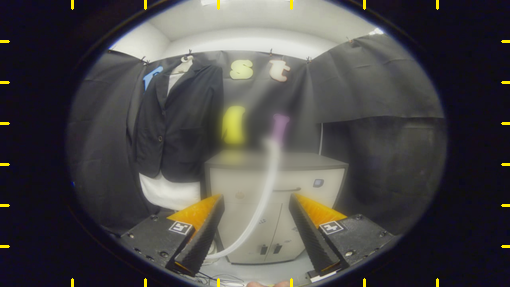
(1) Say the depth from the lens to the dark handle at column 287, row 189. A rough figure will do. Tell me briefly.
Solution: Depth: 39 centimetres.
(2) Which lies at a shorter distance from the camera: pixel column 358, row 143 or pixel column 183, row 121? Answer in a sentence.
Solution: It's pixel column 183, row 121.
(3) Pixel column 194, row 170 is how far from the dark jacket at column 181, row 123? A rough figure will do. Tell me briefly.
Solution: Somewhere around 22 centimetres.
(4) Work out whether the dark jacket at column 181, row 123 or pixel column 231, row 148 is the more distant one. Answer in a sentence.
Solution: It would be pixel column 231, row 148.
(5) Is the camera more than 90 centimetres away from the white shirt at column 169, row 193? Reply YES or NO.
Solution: NO
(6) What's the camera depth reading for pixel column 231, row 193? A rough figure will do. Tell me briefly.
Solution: Roughly 37 centimetres.
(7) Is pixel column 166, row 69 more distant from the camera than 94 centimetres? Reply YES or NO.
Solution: NO
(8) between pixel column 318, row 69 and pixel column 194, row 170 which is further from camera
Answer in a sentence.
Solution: I think pixel column 318, row 69.
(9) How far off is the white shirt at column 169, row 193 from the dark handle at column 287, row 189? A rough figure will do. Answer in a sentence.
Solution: That's roughly 48 centimetres.
